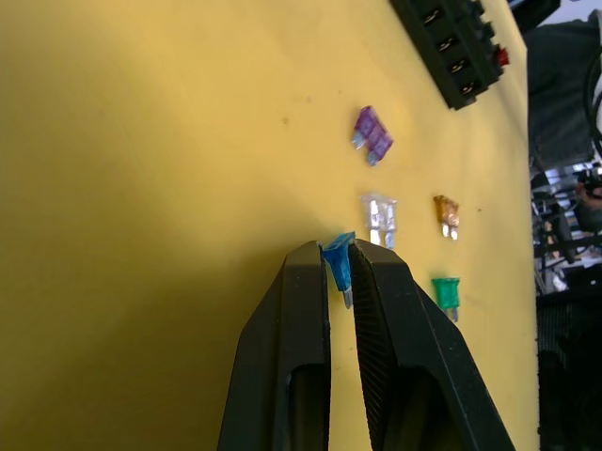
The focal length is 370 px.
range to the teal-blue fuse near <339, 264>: 10.1 cm
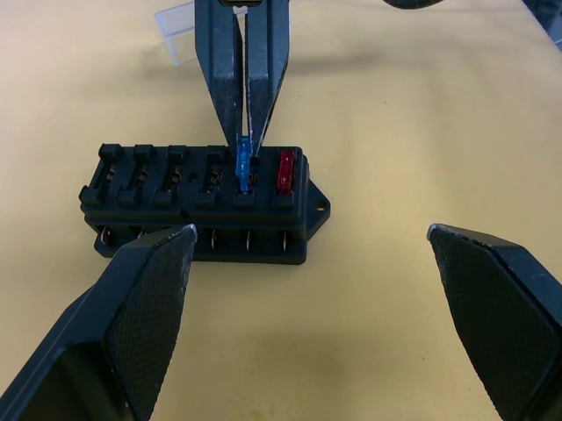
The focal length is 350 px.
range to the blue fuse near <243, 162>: 14.0 cm
